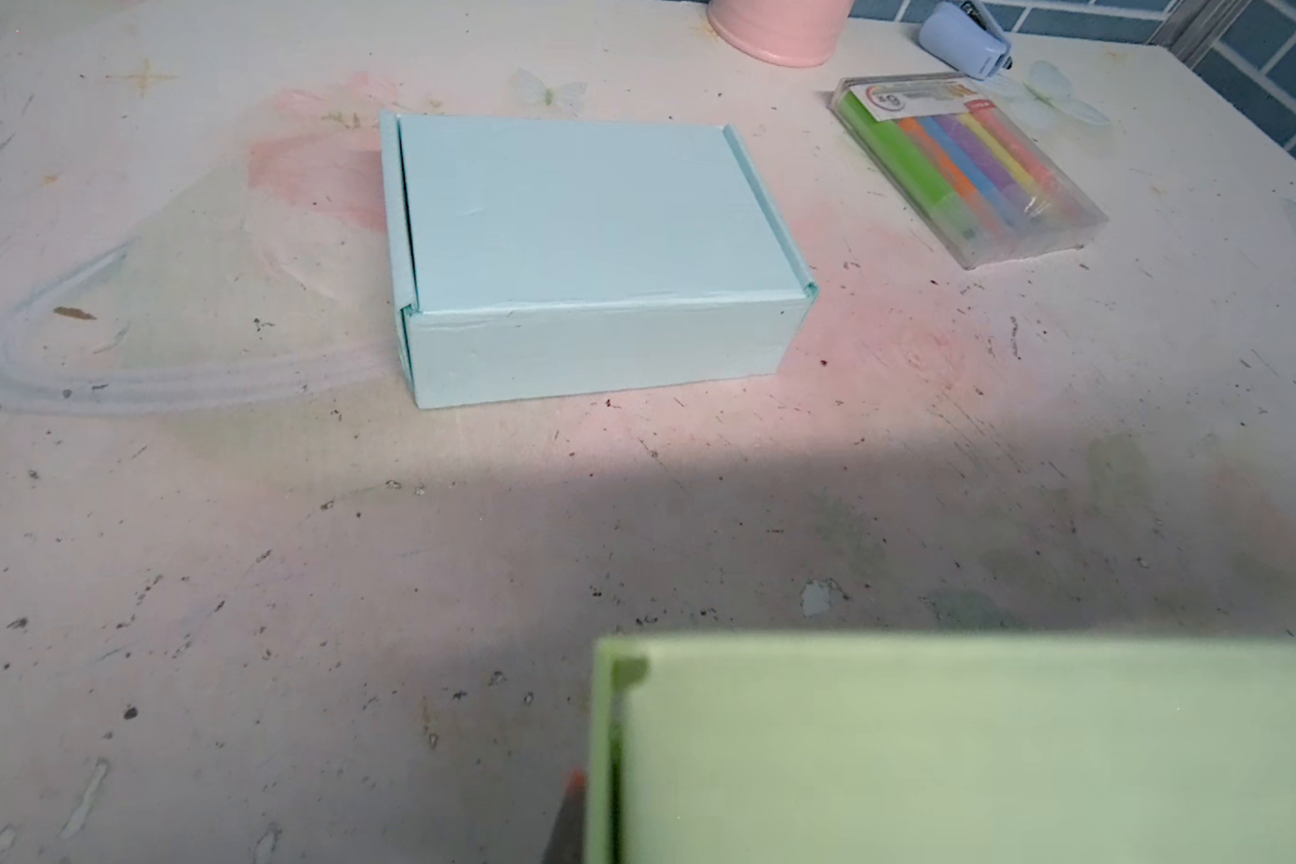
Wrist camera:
Give me the width of the light blue paper box, please.
[A] 81 cm [B] 27 cm [C] 47 cm [D] 15 cm
D
Let me know the depth of the light blue paper box.
[A] 11 cm [B] 23 cm
B
